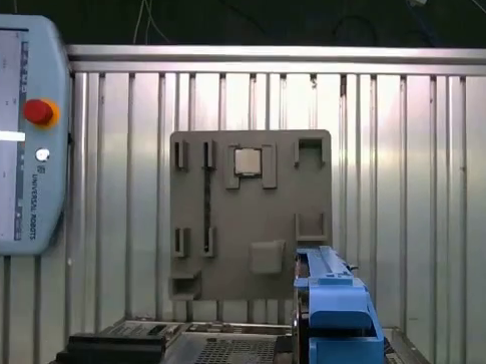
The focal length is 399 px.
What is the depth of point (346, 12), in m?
1.366
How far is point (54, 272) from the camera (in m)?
0.517
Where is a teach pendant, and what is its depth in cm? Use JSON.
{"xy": [15, 137], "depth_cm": 48.7}
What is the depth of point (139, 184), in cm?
52.1
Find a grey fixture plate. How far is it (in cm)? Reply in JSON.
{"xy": [250, 213], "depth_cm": 51.2}
